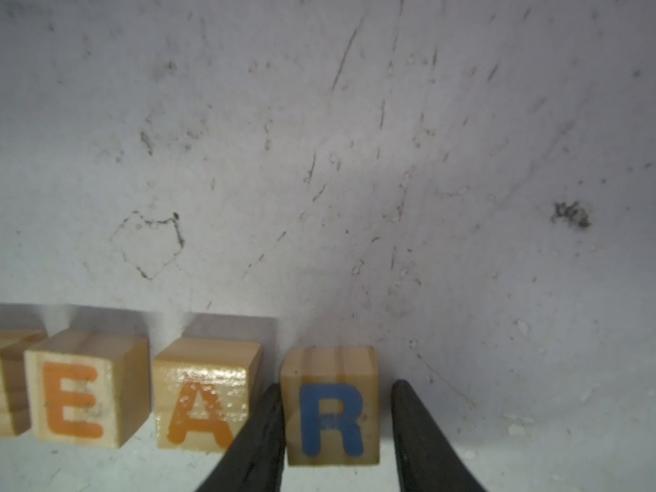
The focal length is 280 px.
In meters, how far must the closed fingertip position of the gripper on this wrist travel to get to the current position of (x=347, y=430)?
0.013

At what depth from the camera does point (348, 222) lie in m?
0.089

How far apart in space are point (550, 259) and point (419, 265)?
42mm

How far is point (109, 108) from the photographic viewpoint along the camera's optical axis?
0.089 meters

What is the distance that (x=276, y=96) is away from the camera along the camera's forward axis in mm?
85

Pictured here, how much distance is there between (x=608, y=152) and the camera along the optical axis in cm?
8.1

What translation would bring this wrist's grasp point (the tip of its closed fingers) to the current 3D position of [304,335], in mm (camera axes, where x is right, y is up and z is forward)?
(-12, 20, 1)

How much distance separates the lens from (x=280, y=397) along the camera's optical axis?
88 mm

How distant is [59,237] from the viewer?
0.097 m

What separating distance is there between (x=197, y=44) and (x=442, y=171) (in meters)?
0.084

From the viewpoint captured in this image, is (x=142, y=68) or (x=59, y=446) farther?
(x=59, y=446)

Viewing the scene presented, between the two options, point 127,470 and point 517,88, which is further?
point 127,470

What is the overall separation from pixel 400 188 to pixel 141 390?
0.366 feet

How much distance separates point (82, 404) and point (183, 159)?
8.1 centimetres

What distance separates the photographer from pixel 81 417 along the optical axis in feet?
0.305

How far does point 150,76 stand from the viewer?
0.284ft

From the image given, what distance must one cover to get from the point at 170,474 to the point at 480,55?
0.175 metres

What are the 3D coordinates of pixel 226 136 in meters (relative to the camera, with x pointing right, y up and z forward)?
(-0.032, 0.032, 0.088)

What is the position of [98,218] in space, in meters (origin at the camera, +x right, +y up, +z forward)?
(-0.077, 0.009, 0.095)

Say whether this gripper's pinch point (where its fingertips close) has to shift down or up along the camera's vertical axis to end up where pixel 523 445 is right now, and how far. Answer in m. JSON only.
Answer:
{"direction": "down", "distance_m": 0.018}

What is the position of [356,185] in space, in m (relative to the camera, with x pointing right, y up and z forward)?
(0.009, 0.018, 0.087)

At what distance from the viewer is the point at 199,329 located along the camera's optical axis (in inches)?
3.91

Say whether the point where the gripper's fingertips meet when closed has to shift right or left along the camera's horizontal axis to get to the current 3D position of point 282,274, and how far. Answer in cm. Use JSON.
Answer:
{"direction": "left", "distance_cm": 1.9}

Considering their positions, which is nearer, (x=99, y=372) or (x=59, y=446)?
(x=99, y=372)

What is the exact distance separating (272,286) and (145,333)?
4.9 cm
